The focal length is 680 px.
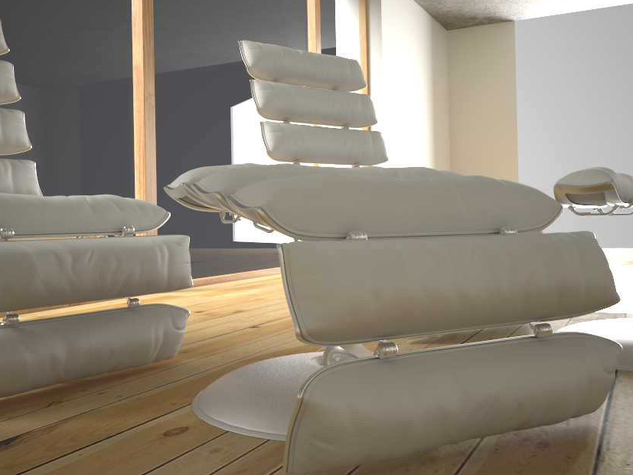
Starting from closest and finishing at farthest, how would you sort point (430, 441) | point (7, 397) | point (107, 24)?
point (430, 441) → point (7, 397) → point (107, 24)

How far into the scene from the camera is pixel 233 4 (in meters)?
3.92

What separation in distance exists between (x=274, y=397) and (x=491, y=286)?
0.41 m

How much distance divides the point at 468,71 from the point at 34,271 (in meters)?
6.92

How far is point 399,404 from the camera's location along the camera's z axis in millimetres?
844

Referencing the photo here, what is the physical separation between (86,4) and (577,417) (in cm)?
261

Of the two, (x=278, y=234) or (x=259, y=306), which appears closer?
(x=259, y=306)

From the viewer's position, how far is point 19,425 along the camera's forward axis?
3.68ft

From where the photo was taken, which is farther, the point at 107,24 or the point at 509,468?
the point at 107,24

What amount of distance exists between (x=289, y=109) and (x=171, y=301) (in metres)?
1.04

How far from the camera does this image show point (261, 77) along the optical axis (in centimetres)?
239

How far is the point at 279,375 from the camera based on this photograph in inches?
47.2

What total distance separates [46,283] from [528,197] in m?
0.86

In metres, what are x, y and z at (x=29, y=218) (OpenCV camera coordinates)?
(-0.56, -0.04, 1.32)

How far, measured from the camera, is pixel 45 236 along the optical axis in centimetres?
134

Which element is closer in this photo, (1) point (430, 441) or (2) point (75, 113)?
(1) point (430, 441)

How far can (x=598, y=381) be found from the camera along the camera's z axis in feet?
3.34

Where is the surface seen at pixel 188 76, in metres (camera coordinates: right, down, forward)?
(-0.67, -0.85, 3.54)

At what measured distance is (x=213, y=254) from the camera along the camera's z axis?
3737 mm

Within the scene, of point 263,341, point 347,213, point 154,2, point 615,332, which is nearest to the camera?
point 347,213

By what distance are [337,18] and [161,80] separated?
2318mm

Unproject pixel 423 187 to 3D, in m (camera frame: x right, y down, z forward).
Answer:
(0.16, -0.08, 1.04)

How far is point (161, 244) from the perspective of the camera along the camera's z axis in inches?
58.0
